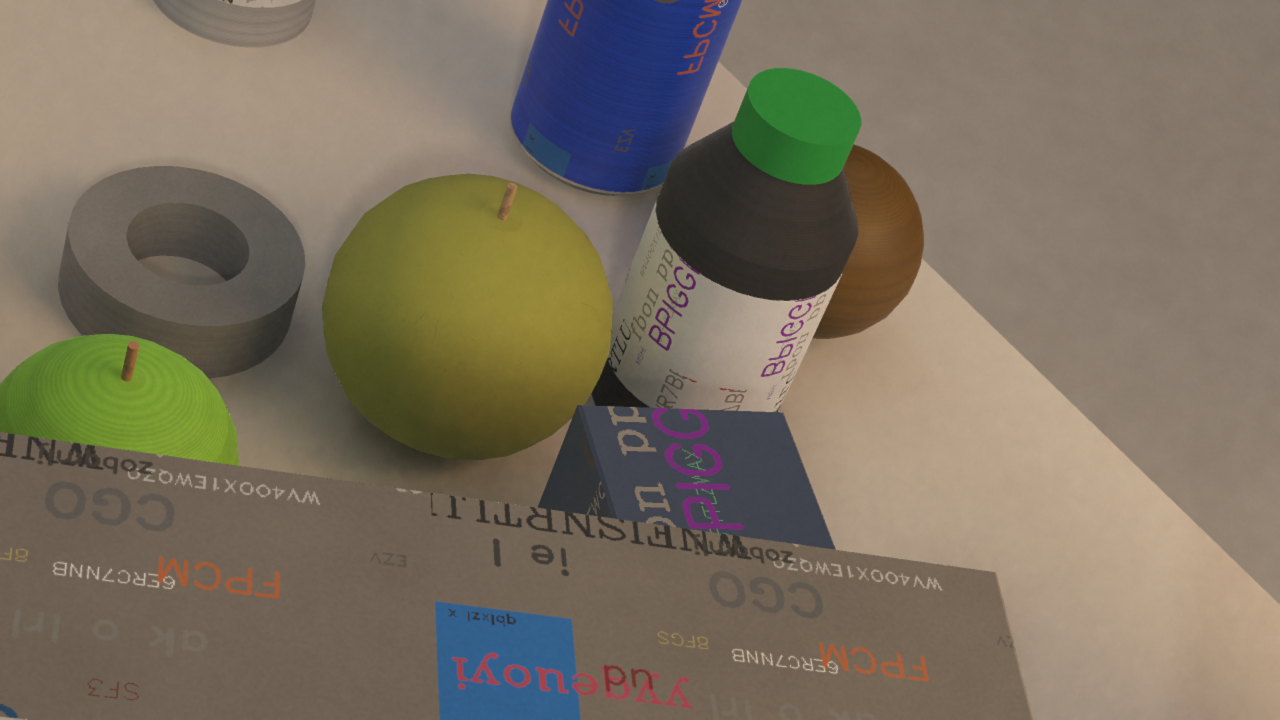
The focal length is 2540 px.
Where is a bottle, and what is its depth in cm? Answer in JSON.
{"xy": [738, 255], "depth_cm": 63.6}
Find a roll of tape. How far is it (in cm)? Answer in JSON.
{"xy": [195, 232], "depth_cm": 67.9}
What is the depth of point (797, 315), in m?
0.653
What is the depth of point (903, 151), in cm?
194.5
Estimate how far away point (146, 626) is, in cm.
35.1
